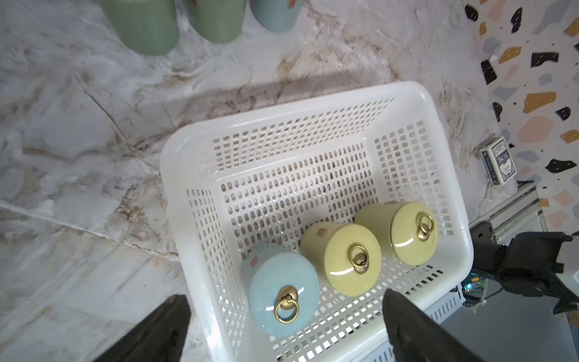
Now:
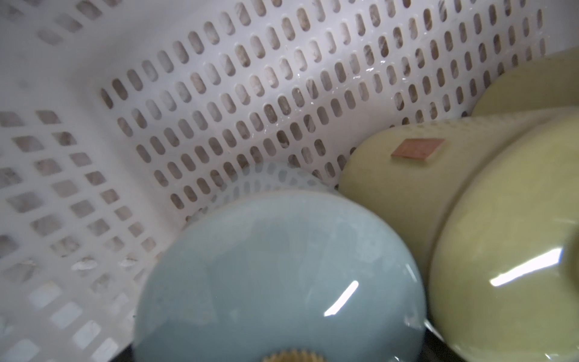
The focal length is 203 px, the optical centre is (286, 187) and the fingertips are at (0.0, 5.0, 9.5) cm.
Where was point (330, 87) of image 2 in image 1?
[305, 198]
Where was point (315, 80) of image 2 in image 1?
[300, 195]
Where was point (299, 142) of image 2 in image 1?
[291, 217]
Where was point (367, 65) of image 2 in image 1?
[318, 194]
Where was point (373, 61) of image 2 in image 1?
[320, 193]
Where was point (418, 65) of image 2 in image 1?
[336, 197]
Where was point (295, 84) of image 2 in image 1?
[293, 195]
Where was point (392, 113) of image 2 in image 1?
[327, 212]
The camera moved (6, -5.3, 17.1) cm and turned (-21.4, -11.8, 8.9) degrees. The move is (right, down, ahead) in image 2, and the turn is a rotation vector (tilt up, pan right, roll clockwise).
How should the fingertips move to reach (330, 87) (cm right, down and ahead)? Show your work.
Same point in image 1: (305, 198)
Lens distortion: small, but non-square pixels can throw off triangulation
Depth by eye: about 12.0 cm
Right of the camera: about 2.6 cm
Down from the camera: about -5.6 cm
Offset = (right, down, depth) - fingertips = (2.6, -5.6, 12.0) - (0.0, 5.0, 9.5) = (2.6, -10.6, 2.5) cm
Between the fingers? no
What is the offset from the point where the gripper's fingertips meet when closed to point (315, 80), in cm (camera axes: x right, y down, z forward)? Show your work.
Same point in image 1: (300, 195)
Lens distortion: small, but non-square pixels can throw off triangulation
Depth by eye: about 11.8 cm
Right of the camera: about 1.7 cm
Down from the camera: about -5.8 cm
Offset = (right, down, depth) - fingertips = (1.7, -5.8, 11.8) - (0.0, 5.0, 9.5) = (1.7, -10.8, 2.3) cm
Between the fingers? no
